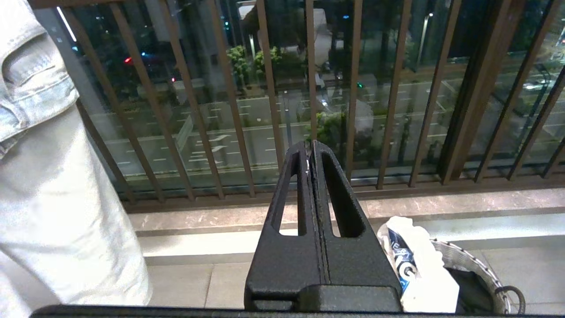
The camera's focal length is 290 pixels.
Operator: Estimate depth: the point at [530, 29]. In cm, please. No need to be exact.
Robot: 78 centimeters
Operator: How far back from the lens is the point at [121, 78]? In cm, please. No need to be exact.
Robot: 88 centimeters
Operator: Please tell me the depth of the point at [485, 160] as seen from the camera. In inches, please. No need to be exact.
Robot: 40 inches
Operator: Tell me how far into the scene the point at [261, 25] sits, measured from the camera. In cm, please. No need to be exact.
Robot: 78 centimeters
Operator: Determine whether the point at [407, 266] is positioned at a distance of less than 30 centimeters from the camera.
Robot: no
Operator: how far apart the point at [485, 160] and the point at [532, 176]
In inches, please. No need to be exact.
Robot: 8 inches
